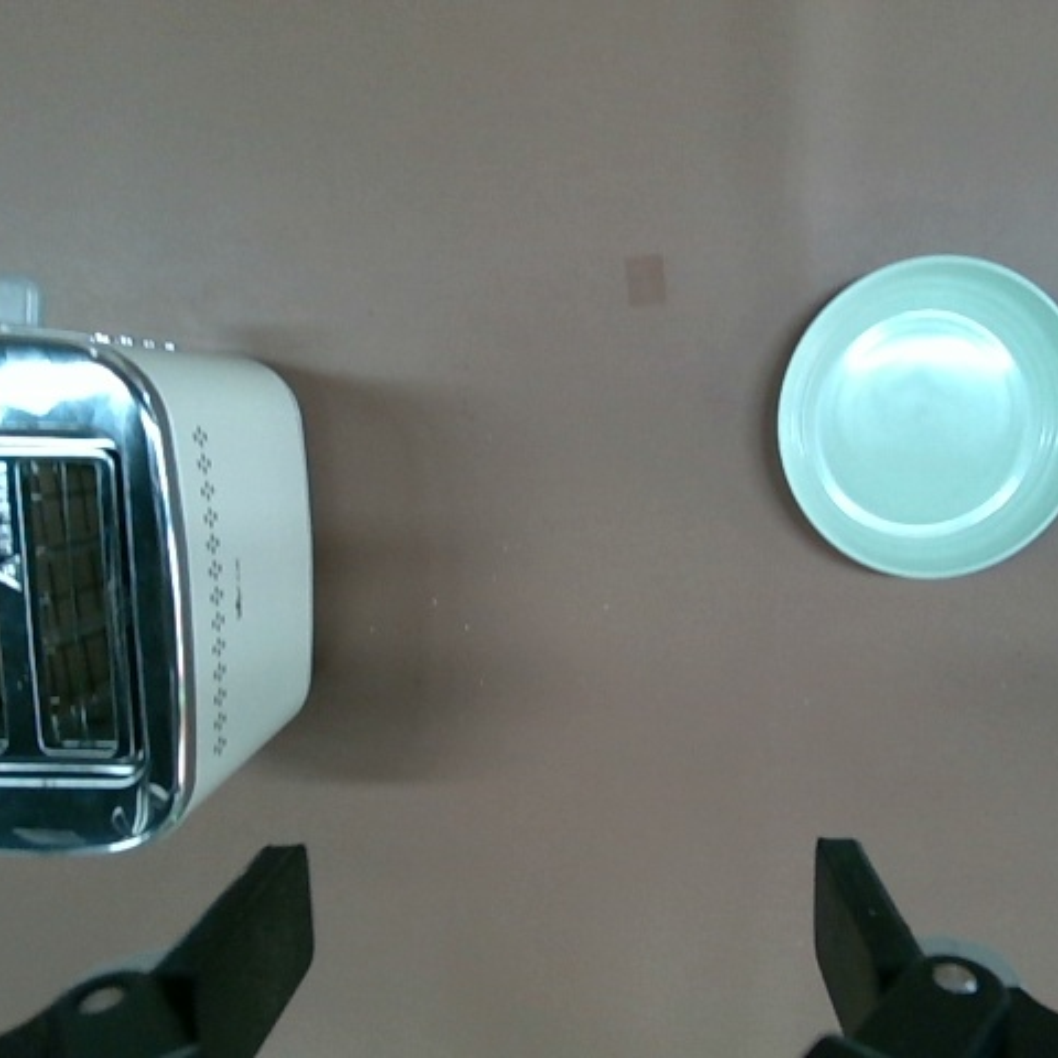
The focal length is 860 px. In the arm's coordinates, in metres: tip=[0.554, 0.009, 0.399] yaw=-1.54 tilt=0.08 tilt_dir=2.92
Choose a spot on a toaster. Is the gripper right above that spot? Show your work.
Toaster: pixel (113, 512)
Where the gripper would land: (619, 531)
Error right in the image ≈ -0.223 m
Error up in the image ≈ 0.042 m
Image right, in the arm's axes = (cos(yaw), sin(yaw)) = (cos(-1.54), sin(-1.54)) = (0.031, -1.000)
Image up, in the arm's axes = (-sin(yaw), cos(yaw)) = (1.000, 0.031)
Move = error right × image right + error up × image up = -0.223 × (0.031, -1.000) + 0.042 × (1.000, 0.031) = (0.035, 0.224) m
Target = tip + move = (0.554, 0.009) + (0.035, 0.224) = (0.589, 0.233) m
Length of the move = √(0.035² + 0.224²) = 0.227 m
Lined up (within 0.02 m)? 0.227 ≥ 0.02, so no
